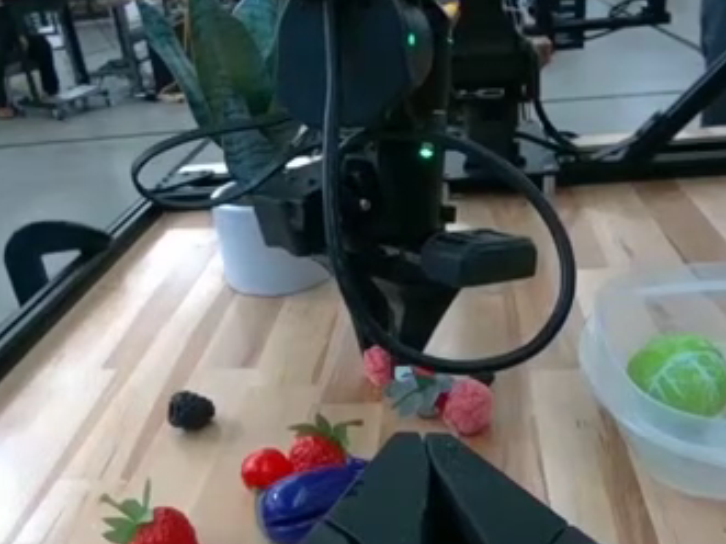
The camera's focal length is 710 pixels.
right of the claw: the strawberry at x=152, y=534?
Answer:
No.
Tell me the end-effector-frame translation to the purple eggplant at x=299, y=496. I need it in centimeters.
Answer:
You'd move 4.4 cm to the left, 12.4 cm down and 19.3 cm forward.
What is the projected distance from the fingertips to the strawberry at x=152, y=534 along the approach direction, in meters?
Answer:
I'd say 0.171 m.
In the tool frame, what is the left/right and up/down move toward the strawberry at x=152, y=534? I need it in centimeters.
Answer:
To center the strawberry at x=152, y=534 on the tool axis, the gripper moves 10.8 cm to the left and 13.0 cm down.
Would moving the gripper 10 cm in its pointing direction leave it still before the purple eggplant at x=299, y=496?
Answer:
Yes.
